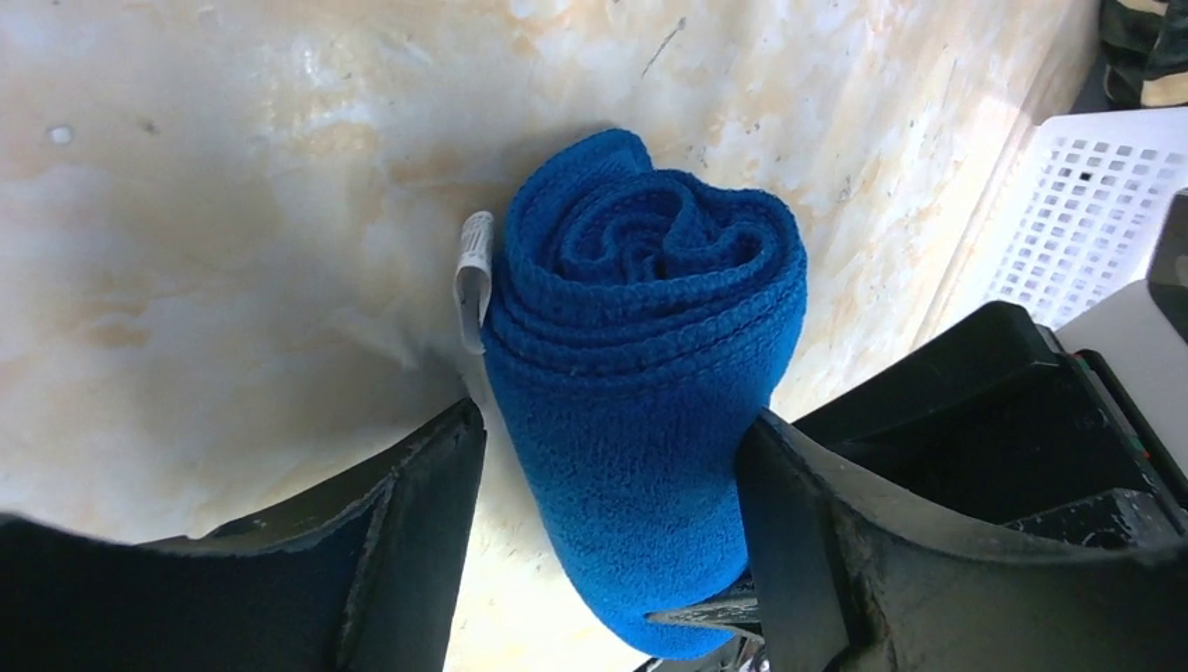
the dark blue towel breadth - 56 mm
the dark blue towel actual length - 110 mm
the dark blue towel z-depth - 110 mm
